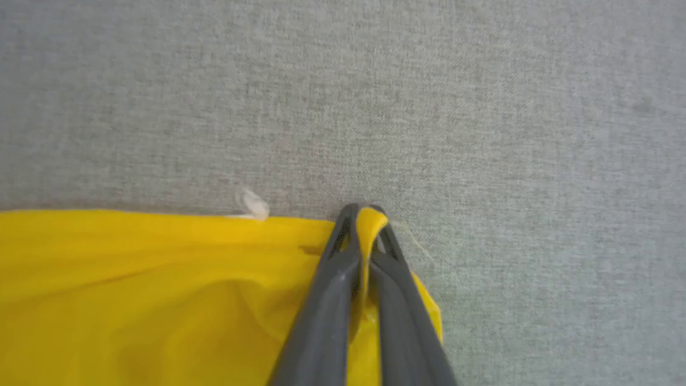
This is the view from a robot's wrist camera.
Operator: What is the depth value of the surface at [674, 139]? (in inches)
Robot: It's 4.5 inches away.
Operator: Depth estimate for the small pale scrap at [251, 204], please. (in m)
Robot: Its depth is about 0.098 metres.
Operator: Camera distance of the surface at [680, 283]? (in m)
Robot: That's 0.113 metres.
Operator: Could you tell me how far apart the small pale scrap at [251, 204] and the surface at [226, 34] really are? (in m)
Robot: Around 0.058 metres, point to point.
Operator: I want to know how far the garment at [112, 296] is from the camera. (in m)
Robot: About 0.092 metres.
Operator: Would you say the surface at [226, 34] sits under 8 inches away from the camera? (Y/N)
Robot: Y.
